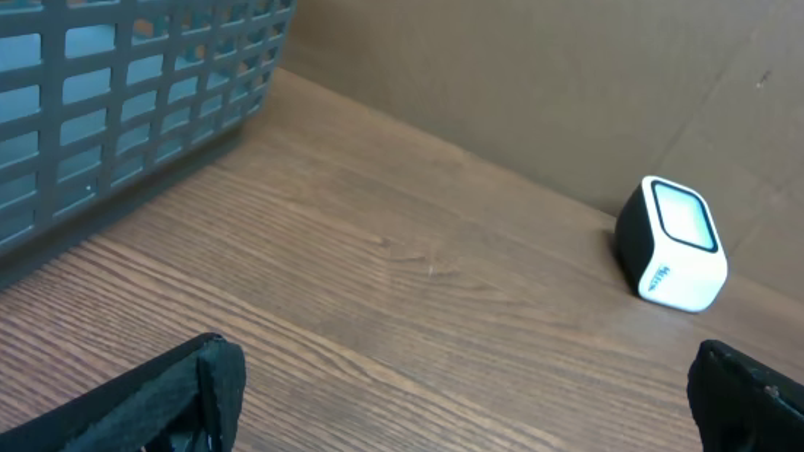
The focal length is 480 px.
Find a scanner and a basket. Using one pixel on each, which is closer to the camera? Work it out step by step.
Scanner: at (675, 245), depth ≈ 46.7 cm
Basket: at (125, 61), depth ≈ 23.3 cm
Depths: 23.3 < 46.7
Closer to the camera: basket
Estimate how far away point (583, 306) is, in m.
0.435
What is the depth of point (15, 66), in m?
0.181
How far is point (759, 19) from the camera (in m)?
0.508
